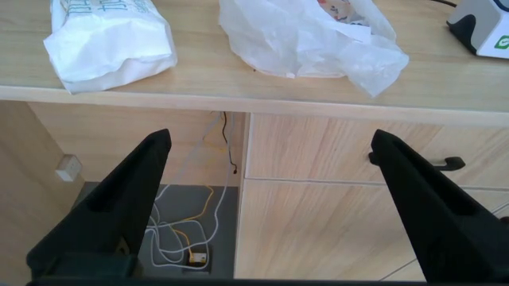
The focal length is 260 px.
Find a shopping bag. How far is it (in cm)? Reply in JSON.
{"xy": [309, 40], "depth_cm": 22.9}
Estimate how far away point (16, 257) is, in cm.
94.1
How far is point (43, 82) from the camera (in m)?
0.274
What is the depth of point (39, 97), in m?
0.273
